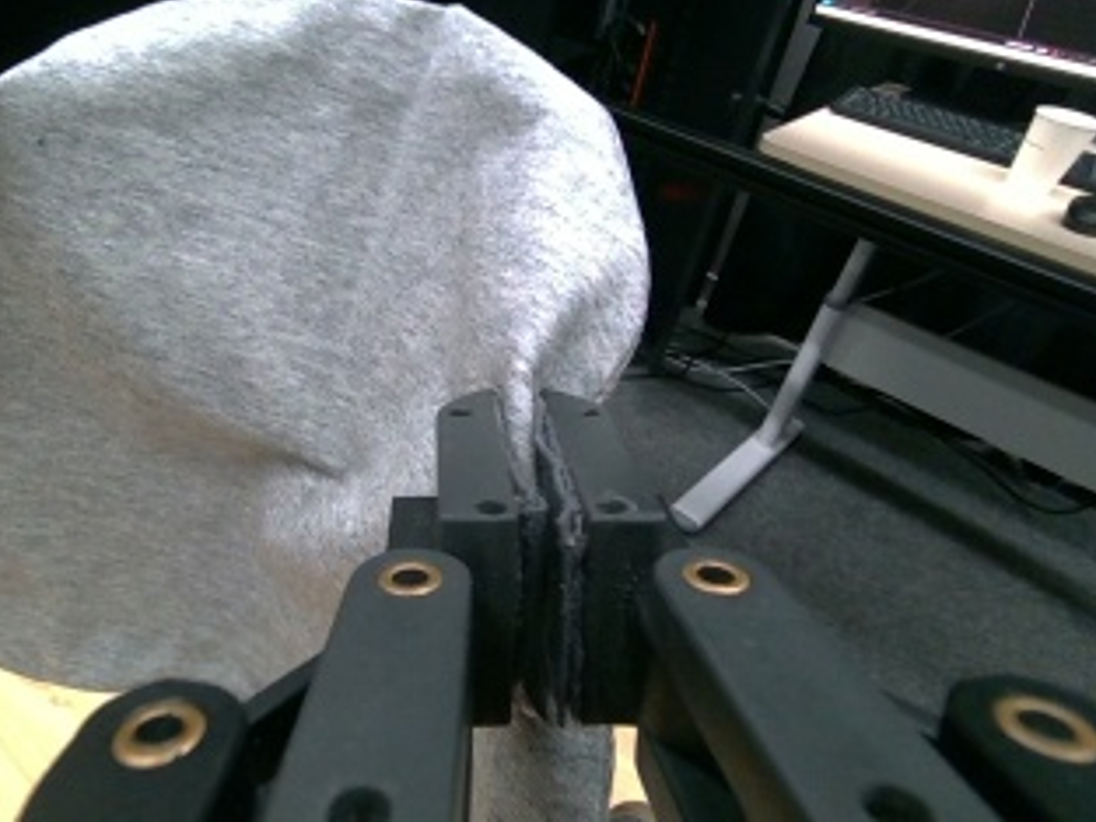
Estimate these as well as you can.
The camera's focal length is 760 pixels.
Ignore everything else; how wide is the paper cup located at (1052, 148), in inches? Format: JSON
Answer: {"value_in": 2.7}
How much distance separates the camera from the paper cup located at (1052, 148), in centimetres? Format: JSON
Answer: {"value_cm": 94.2}
